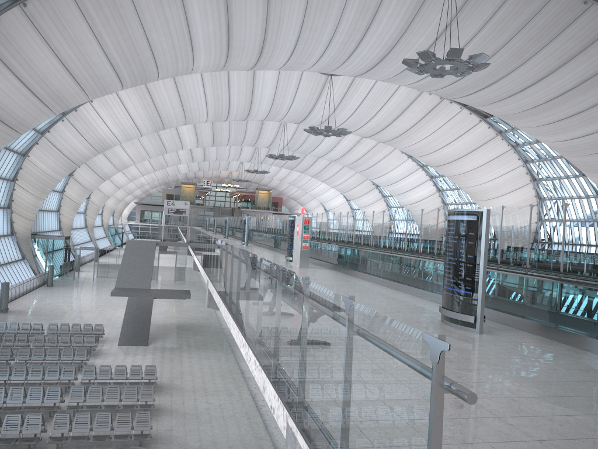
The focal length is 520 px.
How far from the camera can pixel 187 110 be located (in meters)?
45.5

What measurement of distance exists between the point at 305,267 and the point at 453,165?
39.0 meters

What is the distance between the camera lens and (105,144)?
45.6m

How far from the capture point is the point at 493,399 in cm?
466

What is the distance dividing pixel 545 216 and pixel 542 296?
2804 millimetres

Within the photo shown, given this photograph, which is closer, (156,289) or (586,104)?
(156,289)

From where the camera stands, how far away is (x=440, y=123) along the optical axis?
48325mm

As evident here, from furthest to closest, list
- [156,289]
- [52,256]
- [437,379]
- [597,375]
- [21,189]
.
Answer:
[52,256] > [21,189] > [156,289] > [597,375] > [437,379]

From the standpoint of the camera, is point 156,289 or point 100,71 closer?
point 156,289

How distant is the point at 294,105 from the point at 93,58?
23483 millimetres

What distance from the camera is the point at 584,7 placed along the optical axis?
2708 centimetres

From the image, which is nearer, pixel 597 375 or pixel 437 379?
pixel 437 379

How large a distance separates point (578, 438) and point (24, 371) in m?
19.3

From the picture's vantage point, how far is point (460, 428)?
12.7 ft

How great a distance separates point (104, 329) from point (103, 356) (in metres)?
5.98

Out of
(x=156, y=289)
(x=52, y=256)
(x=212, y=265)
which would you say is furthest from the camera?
(x=52, y=256)

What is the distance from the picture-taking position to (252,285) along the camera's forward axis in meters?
6.14

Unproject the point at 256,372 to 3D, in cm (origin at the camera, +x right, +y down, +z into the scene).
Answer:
(-47, 160, 561)

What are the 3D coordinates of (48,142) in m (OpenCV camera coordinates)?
(-20.06, -6.51, 41.41)

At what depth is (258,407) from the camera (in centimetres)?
1845

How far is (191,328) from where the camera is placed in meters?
30.6

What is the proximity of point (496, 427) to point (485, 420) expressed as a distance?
15cm

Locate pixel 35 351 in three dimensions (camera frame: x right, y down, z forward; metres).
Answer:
(-10.61, 5.10, 20.88)
